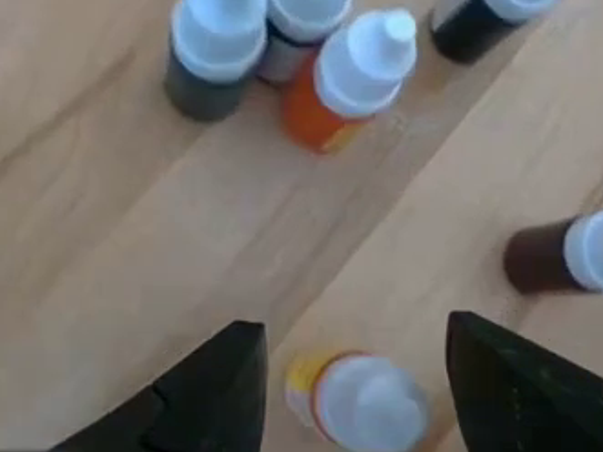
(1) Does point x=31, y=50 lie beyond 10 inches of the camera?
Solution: no
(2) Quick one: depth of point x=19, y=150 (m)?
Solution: Estimated at 0.129 metres.
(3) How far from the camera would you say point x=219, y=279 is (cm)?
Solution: Depth: 13.6 centimetres.
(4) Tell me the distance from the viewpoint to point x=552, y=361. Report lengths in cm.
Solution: About 8.3 centimetres from the camera.
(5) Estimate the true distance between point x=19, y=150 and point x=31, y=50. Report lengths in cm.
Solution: Just about 2.4 centimetres.
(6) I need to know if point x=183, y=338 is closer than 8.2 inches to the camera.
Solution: yes
